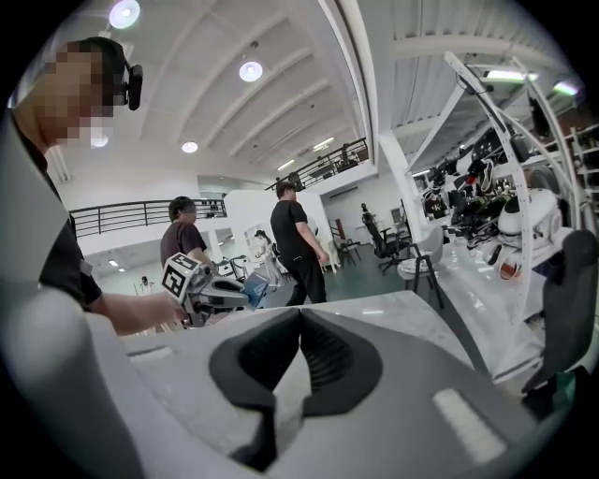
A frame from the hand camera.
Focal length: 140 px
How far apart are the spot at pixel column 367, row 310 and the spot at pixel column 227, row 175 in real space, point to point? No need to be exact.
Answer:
8.0 m
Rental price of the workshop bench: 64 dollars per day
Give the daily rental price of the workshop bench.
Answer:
64 dollars
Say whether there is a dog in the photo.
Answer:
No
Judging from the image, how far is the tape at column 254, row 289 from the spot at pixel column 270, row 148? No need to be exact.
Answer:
8.4 m
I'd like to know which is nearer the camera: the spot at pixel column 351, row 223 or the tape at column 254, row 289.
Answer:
the tape at column 254, row 289
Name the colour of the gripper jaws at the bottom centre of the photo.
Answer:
Black
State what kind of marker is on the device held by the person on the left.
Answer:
A black-and-white square-patterned marker is on the device.
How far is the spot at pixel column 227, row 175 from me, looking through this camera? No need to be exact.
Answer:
6.5 m
